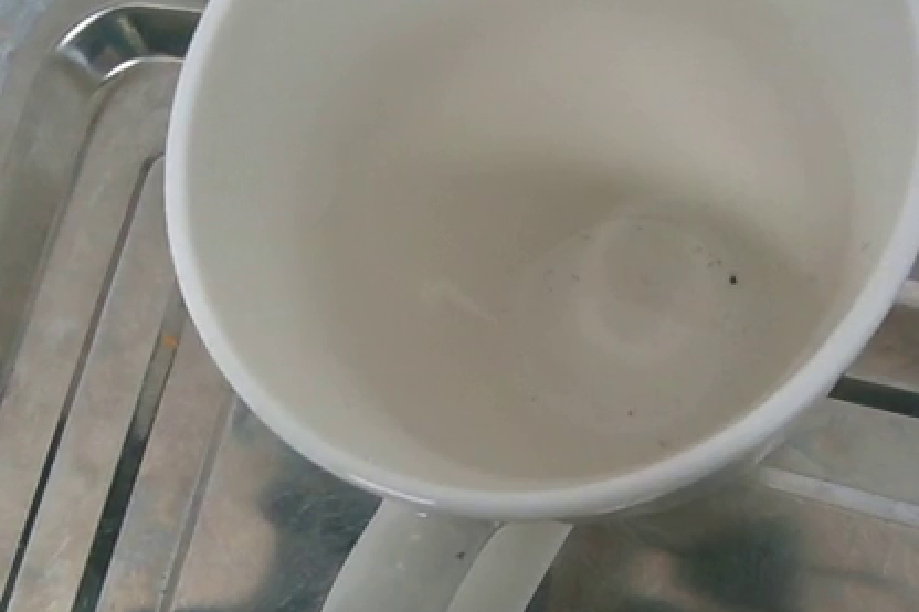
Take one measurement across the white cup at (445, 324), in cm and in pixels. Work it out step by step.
Actual size ≈ 6.8 cm
Edge pixels: (195, 324), (878, 324)
Apparent size = 878 − 195 = 683 px
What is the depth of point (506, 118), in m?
0.138
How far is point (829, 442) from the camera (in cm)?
17.4
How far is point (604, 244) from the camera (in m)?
0.169
